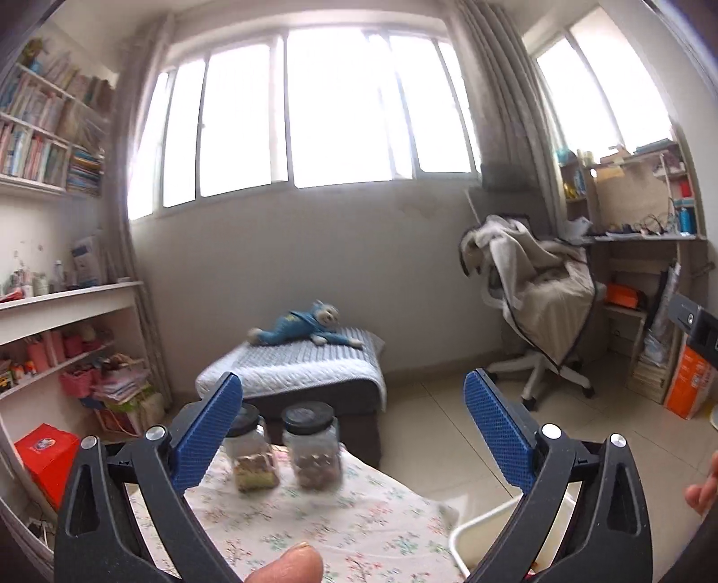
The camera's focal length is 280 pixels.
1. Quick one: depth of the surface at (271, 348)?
Approximately 0.975 meters.
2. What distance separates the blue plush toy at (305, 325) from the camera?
That's 1.044 meters.
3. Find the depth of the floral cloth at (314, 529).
The camera is 0.329 meters from the floral cloth at (314, 529).
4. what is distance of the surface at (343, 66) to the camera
The camera is 1.216 meters from the surface at (343, 66).
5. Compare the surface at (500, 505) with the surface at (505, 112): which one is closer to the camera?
The surface at (500, 505) is in front.
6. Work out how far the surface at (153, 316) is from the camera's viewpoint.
Somewhere near 1.215 meters.
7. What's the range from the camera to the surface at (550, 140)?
About 1.107 meters from the camera.
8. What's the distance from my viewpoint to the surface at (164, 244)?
Estimated at 1.185 meters.
